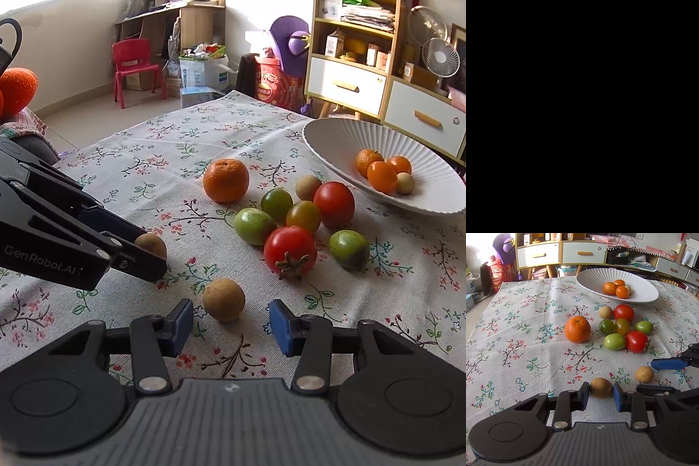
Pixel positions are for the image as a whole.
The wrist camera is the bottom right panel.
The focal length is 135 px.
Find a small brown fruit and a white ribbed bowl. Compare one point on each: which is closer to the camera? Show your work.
Small brown fruit: pixel (601, 387), depth ≈ 14.6 cm
White ribbed bowl: pixel (587, 279), depth ≈ 30.7 cm
Comparison: 14.6 < 30.7
Answer: small brown fruit
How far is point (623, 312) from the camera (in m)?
0.233
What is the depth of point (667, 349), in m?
0.228
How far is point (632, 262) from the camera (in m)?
1.007
